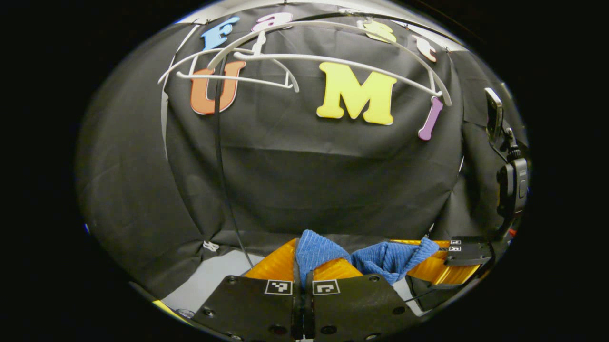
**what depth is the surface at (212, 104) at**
52.1 cm

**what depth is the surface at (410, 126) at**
52.7 cm

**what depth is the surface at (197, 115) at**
53.6 cm

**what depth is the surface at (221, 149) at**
58.8 cm

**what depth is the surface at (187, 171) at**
65.0 cm

